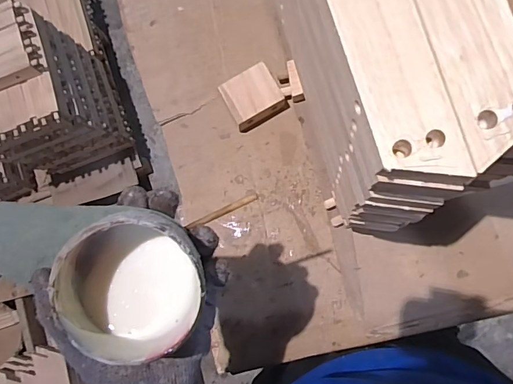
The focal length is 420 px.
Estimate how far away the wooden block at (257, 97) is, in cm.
51.6
